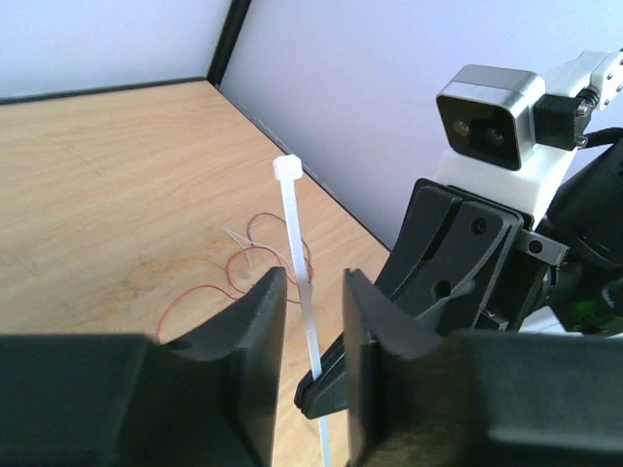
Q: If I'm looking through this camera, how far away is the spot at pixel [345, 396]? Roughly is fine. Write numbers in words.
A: Seventeen centimetres.
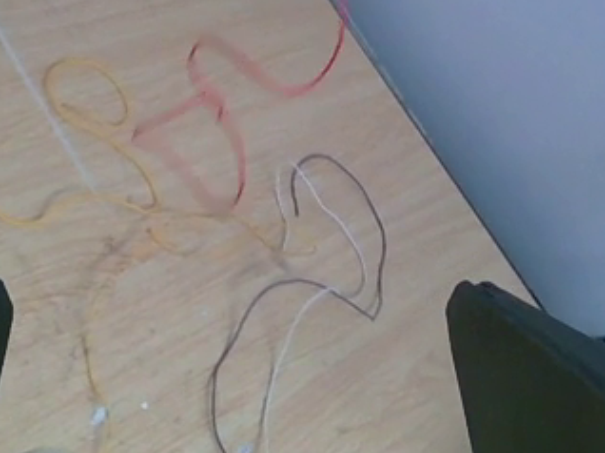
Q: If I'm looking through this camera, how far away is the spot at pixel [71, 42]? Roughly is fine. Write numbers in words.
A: Sixty-two centimetres.
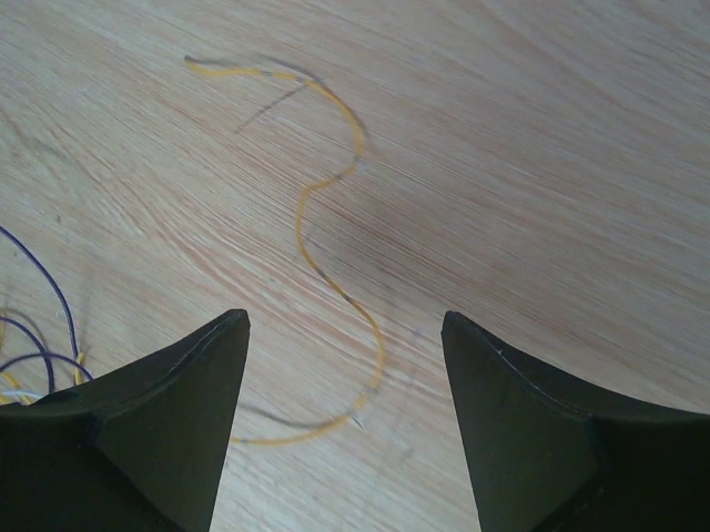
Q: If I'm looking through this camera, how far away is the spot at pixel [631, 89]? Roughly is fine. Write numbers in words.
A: Fifteen centimetres.
